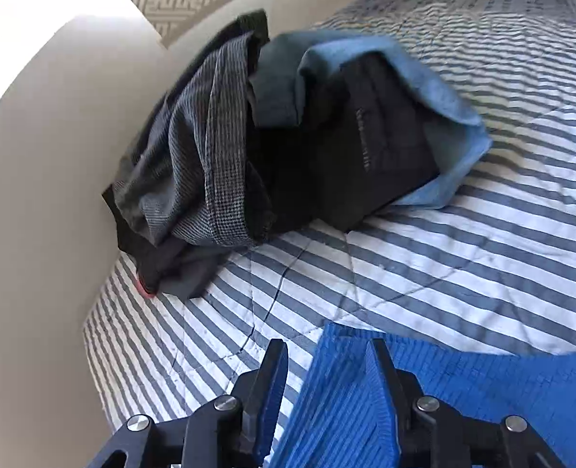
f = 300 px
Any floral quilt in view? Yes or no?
no

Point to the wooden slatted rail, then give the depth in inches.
I can't tell, because I don't see any wooden slatted rail.

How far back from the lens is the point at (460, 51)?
12.6 in

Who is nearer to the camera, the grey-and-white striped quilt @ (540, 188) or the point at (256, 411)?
the point at (256, 411)

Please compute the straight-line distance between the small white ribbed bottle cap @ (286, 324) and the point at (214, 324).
I can't spot any small white ribbed bottle cap.

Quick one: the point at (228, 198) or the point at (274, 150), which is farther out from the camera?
the point at (274, 150)

